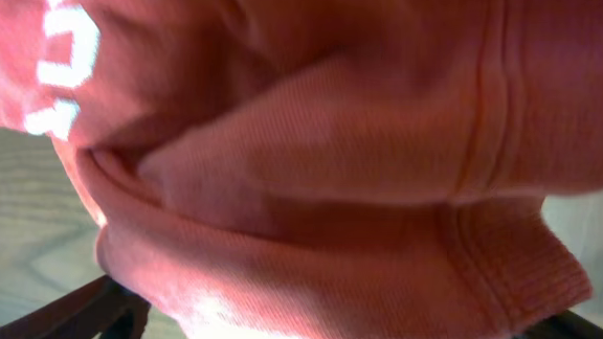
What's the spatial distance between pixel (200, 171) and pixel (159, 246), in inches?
around 0.7 in
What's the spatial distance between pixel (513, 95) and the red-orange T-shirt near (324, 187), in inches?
around 1.5 in
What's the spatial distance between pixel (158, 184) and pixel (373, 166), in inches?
around 1.9 in
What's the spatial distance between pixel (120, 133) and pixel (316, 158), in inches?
around 1.9 in
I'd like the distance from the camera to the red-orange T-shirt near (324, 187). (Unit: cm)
around 6.7 cm
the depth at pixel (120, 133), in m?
around 0.081 m
